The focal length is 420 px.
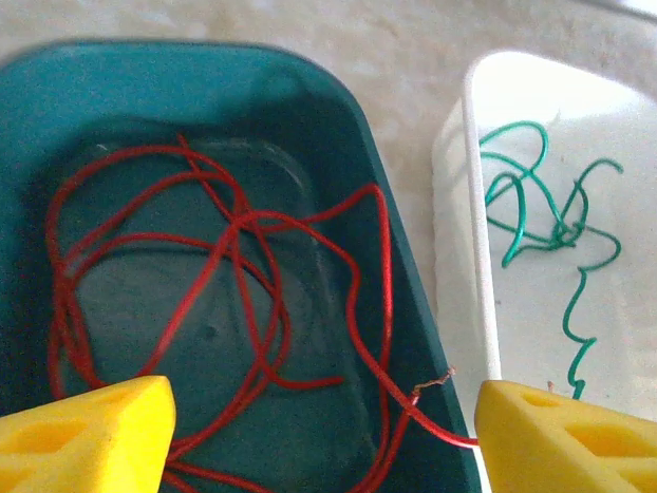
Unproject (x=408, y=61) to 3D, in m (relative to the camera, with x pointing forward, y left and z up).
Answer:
(0.324, -0.062, 0.144)

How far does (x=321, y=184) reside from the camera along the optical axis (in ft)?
0.773

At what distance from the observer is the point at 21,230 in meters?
0.175

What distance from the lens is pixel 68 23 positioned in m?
0.255

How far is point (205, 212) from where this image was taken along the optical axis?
22.6 centimetres

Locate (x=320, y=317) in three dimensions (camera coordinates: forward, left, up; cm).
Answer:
(21.9, 0.4, -3.7)

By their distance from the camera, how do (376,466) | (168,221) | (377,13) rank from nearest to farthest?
(376,466), (168,221), (377,13)

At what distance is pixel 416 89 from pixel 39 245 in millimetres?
264

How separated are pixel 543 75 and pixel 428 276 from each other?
0.484 feet

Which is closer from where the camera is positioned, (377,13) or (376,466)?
(376,466)

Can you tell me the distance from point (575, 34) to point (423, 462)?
1.405 feet

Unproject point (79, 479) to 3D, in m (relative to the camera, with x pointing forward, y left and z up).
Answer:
(0.060, 0.037, -0.035)

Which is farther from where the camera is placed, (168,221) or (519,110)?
(519,110)

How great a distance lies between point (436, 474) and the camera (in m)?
0.161

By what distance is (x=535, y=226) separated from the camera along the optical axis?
0.287 m

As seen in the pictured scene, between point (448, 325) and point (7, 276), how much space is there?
0.199 meters

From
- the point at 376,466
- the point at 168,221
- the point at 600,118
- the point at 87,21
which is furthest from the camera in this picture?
the point at 600,118

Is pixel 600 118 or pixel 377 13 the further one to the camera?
pixel 377 13

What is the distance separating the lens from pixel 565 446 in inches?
2.52

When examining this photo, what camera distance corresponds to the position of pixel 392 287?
7.11 inches

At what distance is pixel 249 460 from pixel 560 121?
0.293m

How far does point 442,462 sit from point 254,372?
0.297ft

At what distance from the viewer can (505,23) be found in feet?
1.248
